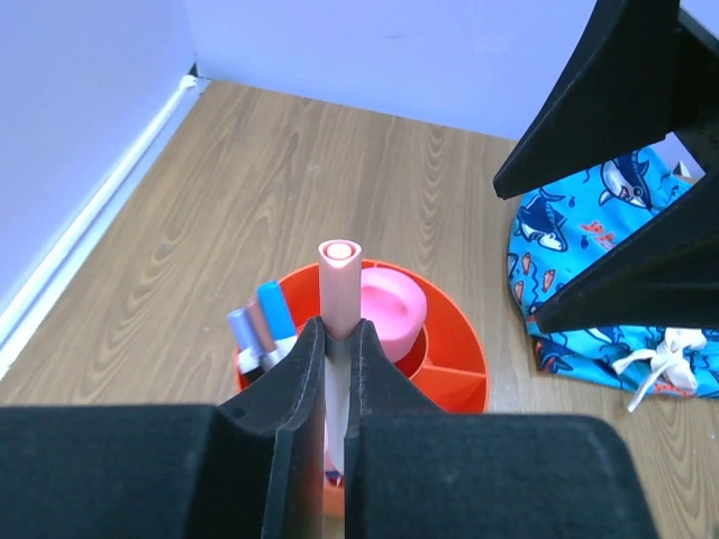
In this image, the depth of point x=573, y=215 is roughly 42.5 cm.
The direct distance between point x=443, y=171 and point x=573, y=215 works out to 15.0 cm.
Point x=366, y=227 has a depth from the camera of 44.2 cm.
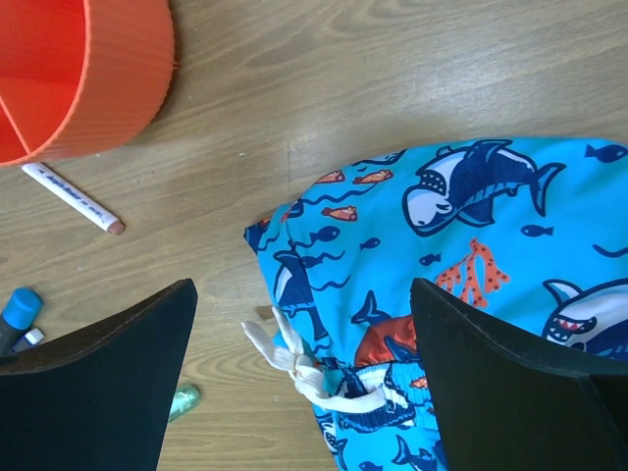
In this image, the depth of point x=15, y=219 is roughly 33.4 cm.
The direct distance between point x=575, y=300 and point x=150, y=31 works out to 26.0 cm.
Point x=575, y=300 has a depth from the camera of 18.0 cm.
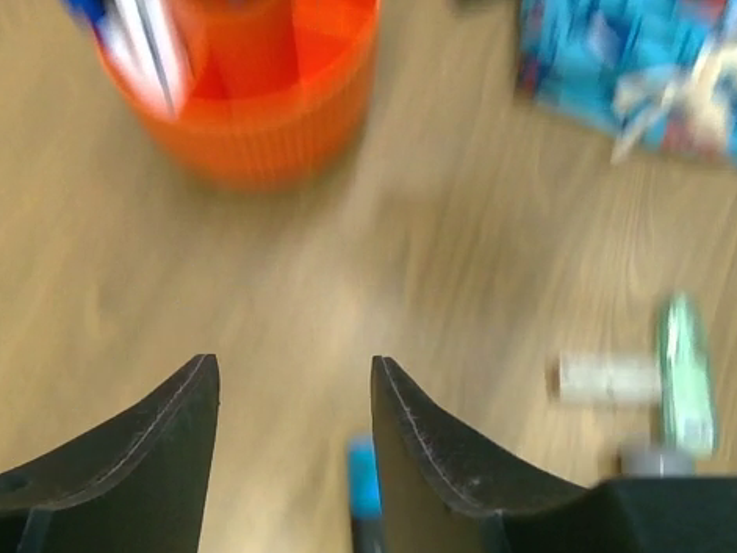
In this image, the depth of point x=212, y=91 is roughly 32.2 cm.
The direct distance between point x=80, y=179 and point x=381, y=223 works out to 19.3 cm.
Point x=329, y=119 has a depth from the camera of 31.8 cm.
